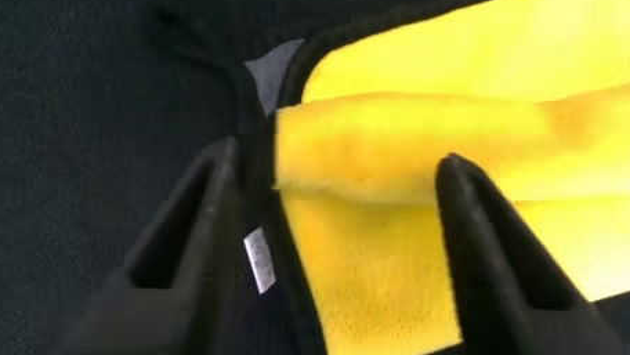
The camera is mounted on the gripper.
### For this image, is the spot at [524, 289] less than 4.3 cm away from the camera? Answer in JSON.
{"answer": false}

### So is the spot at [540, 156] further from the camera than 22 cm, would you say? Answer in JSON.
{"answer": false}

### Estimate the real-world distance between the spot at [540, 156] and the spot at [307, 93]. (in centimeters) Answer in JSON.
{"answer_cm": 9.2}

